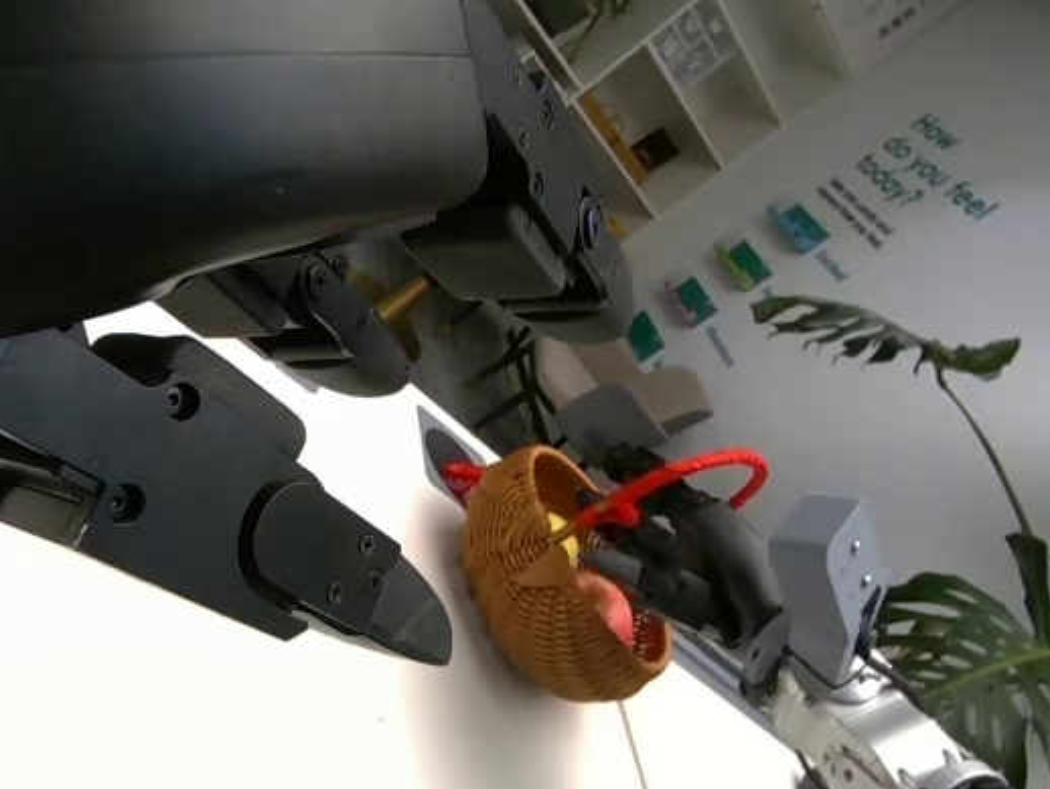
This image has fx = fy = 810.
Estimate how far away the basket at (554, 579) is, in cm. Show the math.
Real size ≈ 17.8 cm
Opposite edges: (493, 465), (616, 700)
Size in the image = √((616 - 493)² + (700 - 465)²) = 265 px
Distance from the camera = focal length × real size / size in the image = 810 × 17.8 / 265 = 54.4 cm
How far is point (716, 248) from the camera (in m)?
3.677
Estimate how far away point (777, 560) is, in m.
0.365
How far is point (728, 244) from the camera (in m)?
3.647
